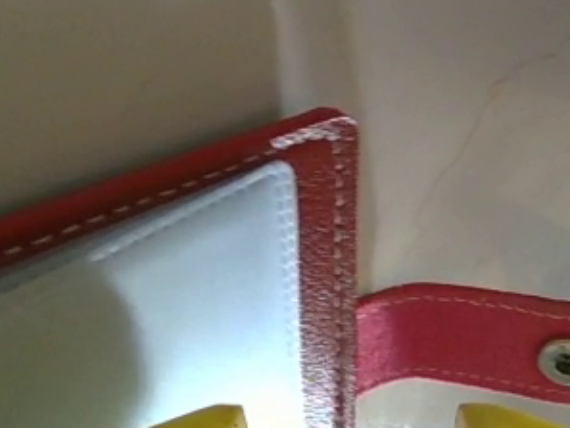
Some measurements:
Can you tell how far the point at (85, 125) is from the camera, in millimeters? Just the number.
85
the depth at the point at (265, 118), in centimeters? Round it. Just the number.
10
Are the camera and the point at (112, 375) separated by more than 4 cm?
yes
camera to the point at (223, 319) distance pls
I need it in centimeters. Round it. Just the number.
10
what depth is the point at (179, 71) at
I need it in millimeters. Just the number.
91
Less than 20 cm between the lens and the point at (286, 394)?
yes
